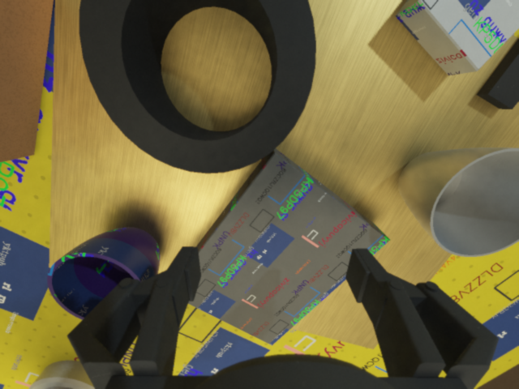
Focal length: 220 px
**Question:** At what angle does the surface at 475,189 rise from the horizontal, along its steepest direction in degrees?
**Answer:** About 75°.

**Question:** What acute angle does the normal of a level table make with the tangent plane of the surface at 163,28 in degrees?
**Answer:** About 0°.

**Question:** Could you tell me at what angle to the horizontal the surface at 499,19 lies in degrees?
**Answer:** About 0°.

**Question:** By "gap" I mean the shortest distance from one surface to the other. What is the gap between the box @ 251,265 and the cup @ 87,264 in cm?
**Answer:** About 1.3 centimeters.

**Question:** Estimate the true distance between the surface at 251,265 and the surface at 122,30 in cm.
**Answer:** About 16.6 centimeters.

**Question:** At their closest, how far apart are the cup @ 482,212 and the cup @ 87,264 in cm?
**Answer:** About 19.4 centimeters.

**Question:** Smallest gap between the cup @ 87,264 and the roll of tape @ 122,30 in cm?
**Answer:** About 7.7 centimeters.

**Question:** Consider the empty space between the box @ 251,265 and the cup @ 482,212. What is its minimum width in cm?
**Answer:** About 2.3 centimeters.

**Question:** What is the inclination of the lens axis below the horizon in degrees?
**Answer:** About 68°.

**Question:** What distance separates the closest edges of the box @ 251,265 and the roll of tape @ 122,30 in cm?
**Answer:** About 0.6 centimeters.

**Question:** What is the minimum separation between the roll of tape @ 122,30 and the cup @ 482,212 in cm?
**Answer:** About 9.2 centimeters.

